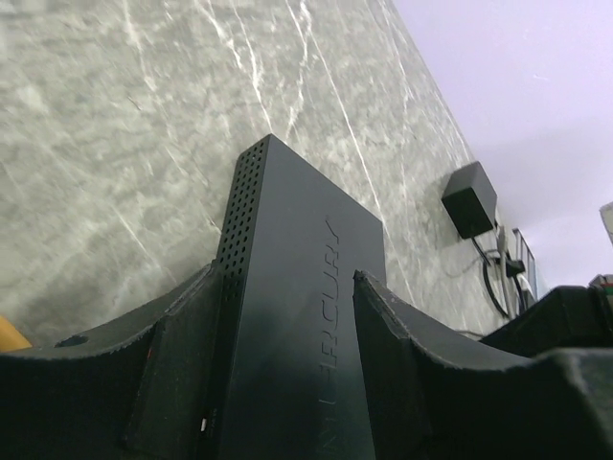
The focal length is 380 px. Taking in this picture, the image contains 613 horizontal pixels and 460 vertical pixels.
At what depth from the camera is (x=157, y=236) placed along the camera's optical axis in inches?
5.85

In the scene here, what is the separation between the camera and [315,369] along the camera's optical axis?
15.0 cm

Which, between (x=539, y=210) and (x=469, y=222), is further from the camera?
(x=539, y=210)

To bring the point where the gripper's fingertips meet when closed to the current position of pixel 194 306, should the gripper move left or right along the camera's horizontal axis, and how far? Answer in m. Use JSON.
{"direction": "left", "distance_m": 0.026}

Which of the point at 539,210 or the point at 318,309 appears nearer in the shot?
the point at 318,309

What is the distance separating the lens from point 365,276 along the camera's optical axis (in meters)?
0.13

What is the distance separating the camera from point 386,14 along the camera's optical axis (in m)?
0.55

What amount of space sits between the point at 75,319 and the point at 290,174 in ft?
0.36

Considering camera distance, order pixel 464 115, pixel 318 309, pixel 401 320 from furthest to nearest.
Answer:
pixel 464 115, pixel 318 309, pixel 401 320

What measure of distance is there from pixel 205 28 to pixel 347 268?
0.16m

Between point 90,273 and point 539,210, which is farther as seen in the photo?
point 539,210

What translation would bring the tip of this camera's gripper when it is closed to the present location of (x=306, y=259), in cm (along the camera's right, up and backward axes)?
(0.6, 0.6, -2.1)

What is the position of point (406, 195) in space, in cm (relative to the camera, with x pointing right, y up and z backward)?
(9.7, 3.6, -35.8)

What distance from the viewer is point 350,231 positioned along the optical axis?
0.21 metres

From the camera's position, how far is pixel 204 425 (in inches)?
4.53

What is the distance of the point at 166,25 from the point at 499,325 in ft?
1.44

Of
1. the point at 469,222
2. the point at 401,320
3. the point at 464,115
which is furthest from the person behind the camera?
the point at 464,115

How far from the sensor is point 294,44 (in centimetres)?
29.6

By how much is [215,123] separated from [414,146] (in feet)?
0.96

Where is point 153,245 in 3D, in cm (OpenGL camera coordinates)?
(-5.9, -0.5, -14.6)

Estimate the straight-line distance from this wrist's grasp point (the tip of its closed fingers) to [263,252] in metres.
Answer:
0.01

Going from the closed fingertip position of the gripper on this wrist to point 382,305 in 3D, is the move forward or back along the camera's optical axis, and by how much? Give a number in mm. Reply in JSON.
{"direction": "back", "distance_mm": 45}

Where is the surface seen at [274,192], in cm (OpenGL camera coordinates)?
(-1.4, 1.8, -17.0)

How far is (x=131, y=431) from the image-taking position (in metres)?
0.07

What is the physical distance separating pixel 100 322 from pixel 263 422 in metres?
0.06

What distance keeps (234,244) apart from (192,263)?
0.062 feet

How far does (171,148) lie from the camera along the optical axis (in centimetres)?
17.0
